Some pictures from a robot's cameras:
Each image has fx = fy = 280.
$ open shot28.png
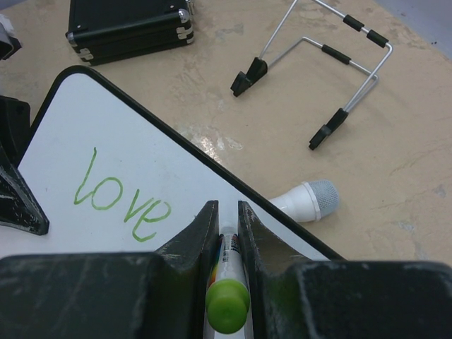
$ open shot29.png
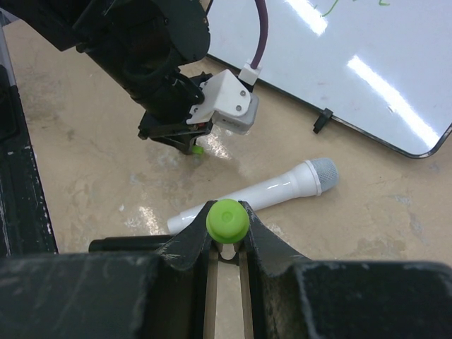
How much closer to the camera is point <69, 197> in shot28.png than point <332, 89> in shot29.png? 0.177 meters
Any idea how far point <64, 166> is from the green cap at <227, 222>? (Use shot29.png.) 0.462 meters
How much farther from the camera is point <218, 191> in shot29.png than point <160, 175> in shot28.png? 0.204 meters
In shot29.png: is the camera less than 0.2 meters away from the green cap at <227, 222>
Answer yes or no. yes
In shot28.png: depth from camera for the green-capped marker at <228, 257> 0.100 meters
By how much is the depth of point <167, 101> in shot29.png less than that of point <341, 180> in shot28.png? 0.067 meters
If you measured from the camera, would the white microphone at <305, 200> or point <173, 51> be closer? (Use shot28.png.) the white microphone at <305, 200>
